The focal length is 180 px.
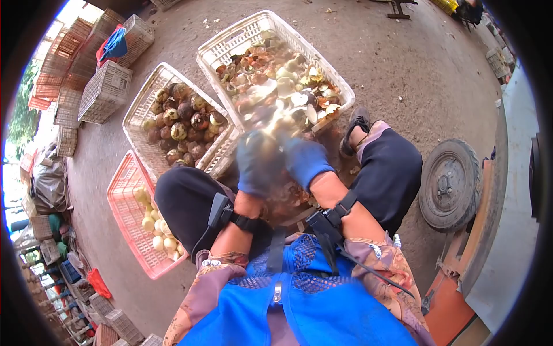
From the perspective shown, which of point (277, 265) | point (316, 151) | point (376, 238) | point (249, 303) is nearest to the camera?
point (249, 303)

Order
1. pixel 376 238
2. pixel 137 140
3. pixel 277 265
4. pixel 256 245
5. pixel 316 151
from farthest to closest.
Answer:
pixel 137 140 > pixel 256 245 > pixel 316 151 > pixel 277 265 > pixel 376 238

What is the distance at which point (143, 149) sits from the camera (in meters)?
0.580

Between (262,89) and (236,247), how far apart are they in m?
0.459

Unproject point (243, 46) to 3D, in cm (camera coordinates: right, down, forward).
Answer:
(-12.8, -55.4, 59.8)

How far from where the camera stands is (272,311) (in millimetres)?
167

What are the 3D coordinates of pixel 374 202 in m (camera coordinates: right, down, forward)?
(0.202, 0.052, 0.311)

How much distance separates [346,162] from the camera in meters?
0.700

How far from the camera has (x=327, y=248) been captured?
33.0cm

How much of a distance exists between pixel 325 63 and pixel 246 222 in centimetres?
48.7

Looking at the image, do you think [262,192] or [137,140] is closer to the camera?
[262,192]

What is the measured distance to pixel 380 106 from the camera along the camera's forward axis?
0.657 m

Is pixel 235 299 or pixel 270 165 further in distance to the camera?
pixel 270 165

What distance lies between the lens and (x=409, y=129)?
0.637 meters

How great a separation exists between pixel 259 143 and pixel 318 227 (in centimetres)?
19.7

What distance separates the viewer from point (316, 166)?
0.343m

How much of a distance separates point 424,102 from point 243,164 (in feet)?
3.103

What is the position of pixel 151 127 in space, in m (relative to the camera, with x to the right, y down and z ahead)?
(-0.565, -0.226, 0.652)

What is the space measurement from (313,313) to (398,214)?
252mm

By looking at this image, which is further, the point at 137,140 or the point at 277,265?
the point at 137,140

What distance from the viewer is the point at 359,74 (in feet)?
2.180

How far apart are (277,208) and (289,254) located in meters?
0.414

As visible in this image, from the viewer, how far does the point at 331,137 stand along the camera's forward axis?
0.710 metres
